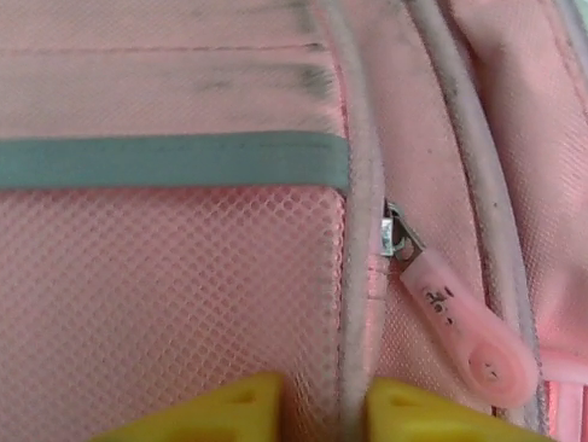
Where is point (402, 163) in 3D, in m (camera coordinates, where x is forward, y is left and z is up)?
(0.099, -0.023, 0.012)

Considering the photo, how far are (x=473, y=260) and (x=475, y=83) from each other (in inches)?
1.59

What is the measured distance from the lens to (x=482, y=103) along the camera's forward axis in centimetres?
10.4

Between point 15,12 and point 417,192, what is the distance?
0.092m

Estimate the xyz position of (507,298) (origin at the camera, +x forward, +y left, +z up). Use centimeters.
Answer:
(8.9, -4.1, -1.5)

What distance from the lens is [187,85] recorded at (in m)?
0.095

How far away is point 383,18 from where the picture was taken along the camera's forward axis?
0.105m

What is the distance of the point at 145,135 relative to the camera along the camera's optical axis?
94 millimetres

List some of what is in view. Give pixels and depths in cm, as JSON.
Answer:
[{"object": "grey strip", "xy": [146, 160], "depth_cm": 9.3}]

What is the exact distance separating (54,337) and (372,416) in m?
0.063

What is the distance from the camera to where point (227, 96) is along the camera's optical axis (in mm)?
93

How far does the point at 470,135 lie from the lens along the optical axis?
0.315 feet

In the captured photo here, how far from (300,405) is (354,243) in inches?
1.21

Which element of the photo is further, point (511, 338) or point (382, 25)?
point (382, 25)

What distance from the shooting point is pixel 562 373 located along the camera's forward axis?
10.2 centimetres

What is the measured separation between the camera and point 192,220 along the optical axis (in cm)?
9.3
